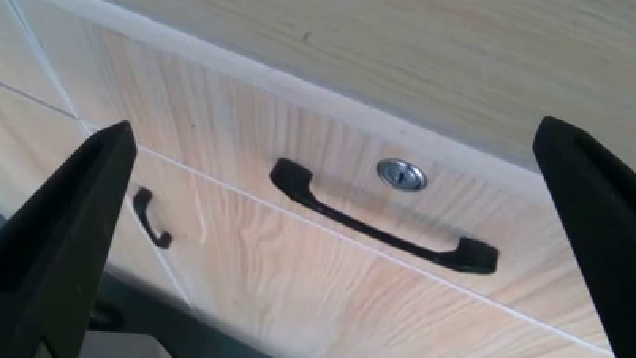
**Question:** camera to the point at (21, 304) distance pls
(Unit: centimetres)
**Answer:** Depth: 7.1 cm.

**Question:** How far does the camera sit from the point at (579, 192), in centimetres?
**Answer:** I'd say 10.7 cm.

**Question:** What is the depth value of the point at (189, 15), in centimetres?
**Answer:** It's roughly 25.1 cm from the lens.

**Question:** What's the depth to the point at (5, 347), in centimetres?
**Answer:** 6.5 cm from the camera.

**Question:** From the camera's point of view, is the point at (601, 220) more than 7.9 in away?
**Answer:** No

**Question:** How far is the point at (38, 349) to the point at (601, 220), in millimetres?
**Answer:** I'd say 98 mm.

